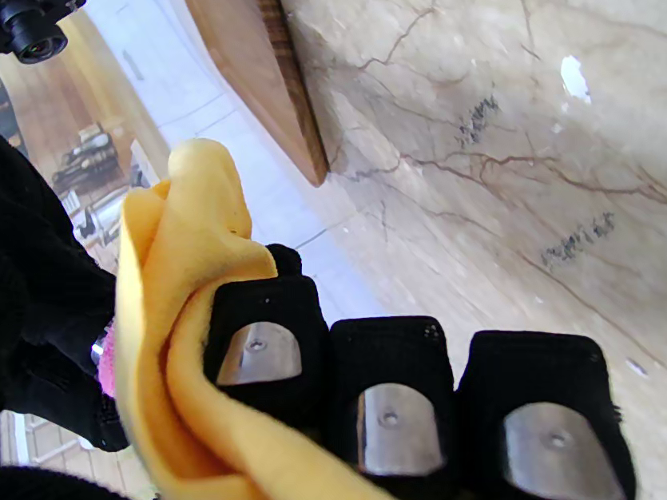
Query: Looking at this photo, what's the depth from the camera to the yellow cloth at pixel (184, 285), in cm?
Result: 11.2 centimetres.
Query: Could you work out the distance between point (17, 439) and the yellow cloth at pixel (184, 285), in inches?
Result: I'd say 21.1 inches.
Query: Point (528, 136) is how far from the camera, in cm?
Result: I'd say 14.4 centimetres.
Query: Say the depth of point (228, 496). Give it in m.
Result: Maybe 0.076 metres.
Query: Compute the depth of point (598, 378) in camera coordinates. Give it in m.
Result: That's 0.092 metres.
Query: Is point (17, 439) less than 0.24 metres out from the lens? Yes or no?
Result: No.
